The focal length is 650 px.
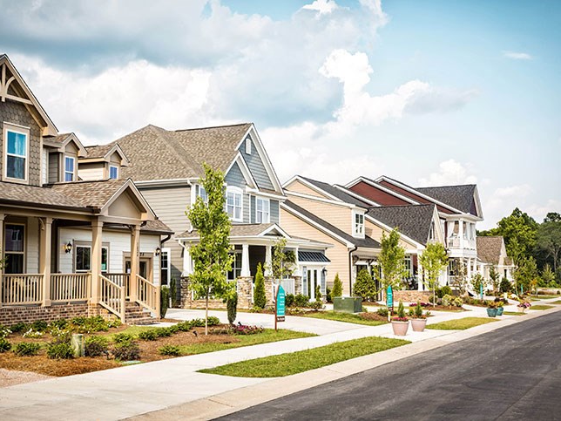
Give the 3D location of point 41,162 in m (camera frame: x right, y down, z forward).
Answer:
(-9.02, -1.81, 24.44)

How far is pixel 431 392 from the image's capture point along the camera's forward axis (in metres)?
12.6

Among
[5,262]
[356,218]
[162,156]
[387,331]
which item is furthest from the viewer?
[356,218]

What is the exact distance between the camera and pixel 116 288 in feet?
81.7

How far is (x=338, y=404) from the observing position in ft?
37.5

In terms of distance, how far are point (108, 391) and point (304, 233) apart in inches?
1336

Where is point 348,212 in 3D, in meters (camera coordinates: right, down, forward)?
(4.97, 0.13, 48.12)

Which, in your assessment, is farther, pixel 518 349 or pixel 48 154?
pixel 48 154

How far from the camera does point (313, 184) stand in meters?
51.1

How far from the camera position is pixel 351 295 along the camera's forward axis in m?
44.7

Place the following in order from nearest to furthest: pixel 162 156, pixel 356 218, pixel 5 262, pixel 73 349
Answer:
1. pixel 73 349
2. pixel 5 262
3. pixel 162 156
4. pixel 356 218

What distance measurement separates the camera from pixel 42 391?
12.2 metres

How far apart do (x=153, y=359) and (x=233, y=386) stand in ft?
14.4

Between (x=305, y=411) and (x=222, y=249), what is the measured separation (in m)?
11.7

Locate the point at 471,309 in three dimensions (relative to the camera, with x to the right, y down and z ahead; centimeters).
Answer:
(1214, 631, 4161)

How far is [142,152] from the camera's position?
126 feet

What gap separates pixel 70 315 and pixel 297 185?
30946 millimetres

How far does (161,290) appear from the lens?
2705cm

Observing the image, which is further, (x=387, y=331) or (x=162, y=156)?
(x=162, y=156)

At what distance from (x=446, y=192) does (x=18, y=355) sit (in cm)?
5602

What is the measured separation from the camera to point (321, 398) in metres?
12.0

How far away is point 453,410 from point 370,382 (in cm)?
333

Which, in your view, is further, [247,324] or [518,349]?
[247,324]
